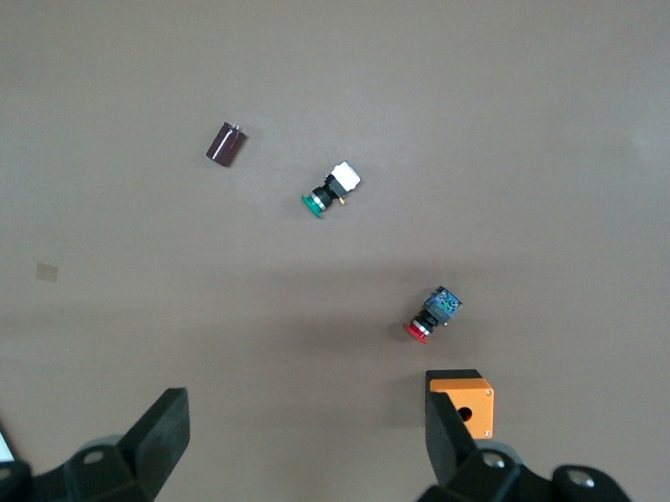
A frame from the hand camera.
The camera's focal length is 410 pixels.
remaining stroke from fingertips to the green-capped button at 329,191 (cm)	38.3
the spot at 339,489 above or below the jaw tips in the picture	below
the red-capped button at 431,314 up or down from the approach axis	down
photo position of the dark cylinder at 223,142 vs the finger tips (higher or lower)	higher
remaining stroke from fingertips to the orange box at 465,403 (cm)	34.7
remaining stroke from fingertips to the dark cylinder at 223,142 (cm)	38.3
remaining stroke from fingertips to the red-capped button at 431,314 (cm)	37.7
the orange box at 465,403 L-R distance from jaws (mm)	182 to the right
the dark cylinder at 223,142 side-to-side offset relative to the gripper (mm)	134 to the left
